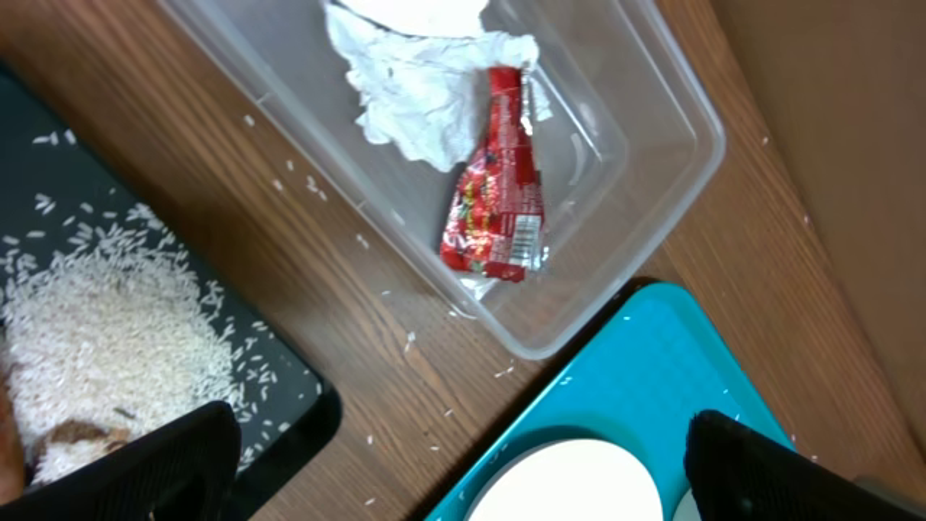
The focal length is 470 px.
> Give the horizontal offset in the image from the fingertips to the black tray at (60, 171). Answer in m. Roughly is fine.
left by 0.21m
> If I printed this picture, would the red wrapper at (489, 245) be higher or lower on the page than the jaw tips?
higher
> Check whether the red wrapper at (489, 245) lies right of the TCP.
yes
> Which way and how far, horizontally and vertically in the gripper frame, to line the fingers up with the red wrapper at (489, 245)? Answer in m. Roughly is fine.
right by 0.02m, then down by 0.05m
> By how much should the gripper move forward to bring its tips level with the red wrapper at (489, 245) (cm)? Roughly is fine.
21cm
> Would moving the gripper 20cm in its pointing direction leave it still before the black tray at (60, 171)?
no
